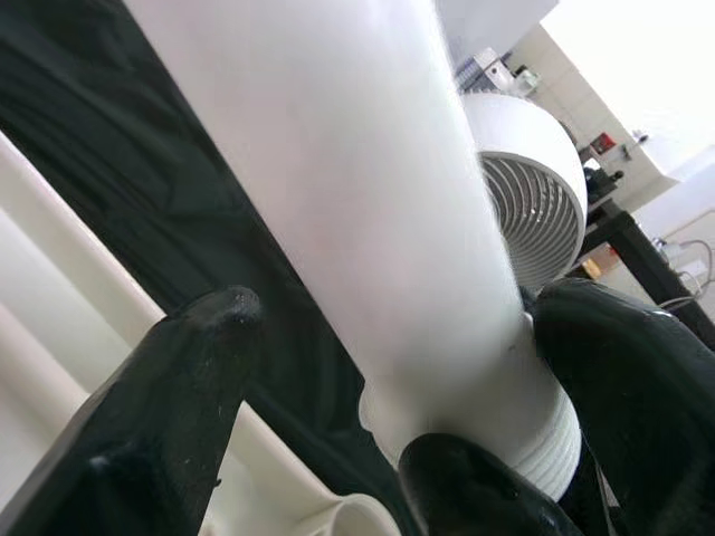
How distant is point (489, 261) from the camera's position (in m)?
0.083

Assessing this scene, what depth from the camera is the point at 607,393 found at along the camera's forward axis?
0.074 metres

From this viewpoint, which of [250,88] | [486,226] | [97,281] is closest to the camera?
[250,88]

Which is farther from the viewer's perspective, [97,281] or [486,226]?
[97,281]

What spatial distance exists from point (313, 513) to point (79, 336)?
0.152 metres

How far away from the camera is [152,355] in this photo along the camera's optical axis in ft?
0.220

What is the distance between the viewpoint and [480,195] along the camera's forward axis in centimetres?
8.3

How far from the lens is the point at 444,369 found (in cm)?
8.4

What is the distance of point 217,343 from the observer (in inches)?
3.00

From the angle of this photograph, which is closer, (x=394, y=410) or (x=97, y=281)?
(x=394, y=410)

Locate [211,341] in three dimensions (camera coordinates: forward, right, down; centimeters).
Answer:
(7.5, -2.6, 1.3)

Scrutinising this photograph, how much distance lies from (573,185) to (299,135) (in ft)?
1.619

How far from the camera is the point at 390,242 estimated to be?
7.5 centimetres

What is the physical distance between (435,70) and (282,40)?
0.071ft

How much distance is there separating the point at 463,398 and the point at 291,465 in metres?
0.190

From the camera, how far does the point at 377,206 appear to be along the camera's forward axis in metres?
0.072

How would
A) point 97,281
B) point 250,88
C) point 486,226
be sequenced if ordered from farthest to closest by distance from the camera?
point 97,281 > point 486,226 > point 250,88

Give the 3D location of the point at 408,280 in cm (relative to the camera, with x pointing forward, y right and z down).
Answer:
(7.9, 0.8, 0.3)

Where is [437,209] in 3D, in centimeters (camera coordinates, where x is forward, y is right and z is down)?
(7.6, 1.2, -1.0)

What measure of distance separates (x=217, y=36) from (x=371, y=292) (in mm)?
46

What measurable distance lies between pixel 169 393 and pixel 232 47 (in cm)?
4.9

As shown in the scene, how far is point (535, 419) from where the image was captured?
0.303 ft

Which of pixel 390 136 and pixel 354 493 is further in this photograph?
pixel 354 493
